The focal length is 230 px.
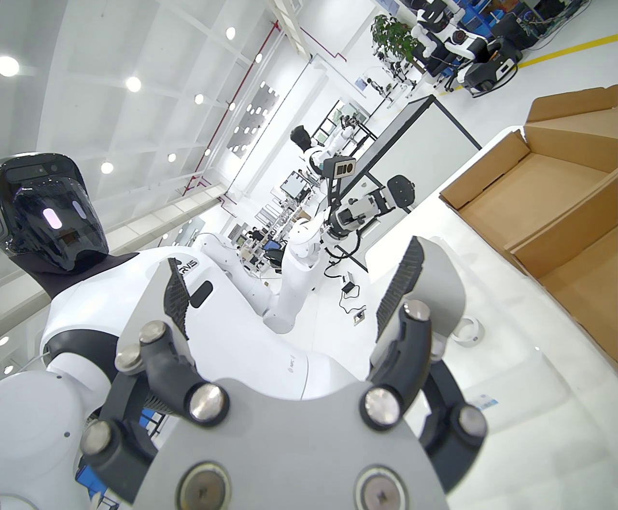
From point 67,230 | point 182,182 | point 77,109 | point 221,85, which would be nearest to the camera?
point 67,230

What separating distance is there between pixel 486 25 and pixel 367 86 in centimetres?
270.3

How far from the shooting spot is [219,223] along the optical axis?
6209 mm

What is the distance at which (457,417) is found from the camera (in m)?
0.062

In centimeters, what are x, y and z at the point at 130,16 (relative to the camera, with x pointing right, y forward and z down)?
(-209.9, 268.3, -290.5)

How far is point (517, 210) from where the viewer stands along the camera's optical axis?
17.04 inches

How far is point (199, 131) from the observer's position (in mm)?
5179

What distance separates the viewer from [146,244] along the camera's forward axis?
5.186m

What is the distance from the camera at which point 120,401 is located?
6.7 cm

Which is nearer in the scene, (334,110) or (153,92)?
(153,92)

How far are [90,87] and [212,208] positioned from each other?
350.0 centimetres

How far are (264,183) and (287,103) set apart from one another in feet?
6.373

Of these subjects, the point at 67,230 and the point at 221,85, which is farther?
the point at 221,85

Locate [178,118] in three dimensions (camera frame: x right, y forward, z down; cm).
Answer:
(-233.0, 449.3, -250.0)

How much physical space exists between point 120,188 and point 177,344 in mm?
5605

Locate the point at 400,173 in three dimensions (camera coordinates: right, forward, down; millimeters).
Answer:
(439, 983, -311)

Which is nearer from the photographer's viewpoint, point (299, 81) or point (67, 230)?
point (67, 230)

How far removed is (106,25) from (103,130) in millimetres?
1416

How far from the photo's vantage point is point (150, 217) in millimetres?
5334

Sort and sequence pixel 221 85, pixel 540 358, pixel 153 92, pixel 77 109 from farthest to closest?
pixel 221 85 → pixel 153 92 → pixel 77 109 → pixel 540 358

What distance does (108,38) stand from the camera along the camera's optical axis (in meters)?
2.656

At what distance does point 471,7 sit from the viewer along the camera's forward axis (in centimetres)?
236.1

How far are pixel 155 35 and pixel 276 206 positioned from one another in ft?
11.941
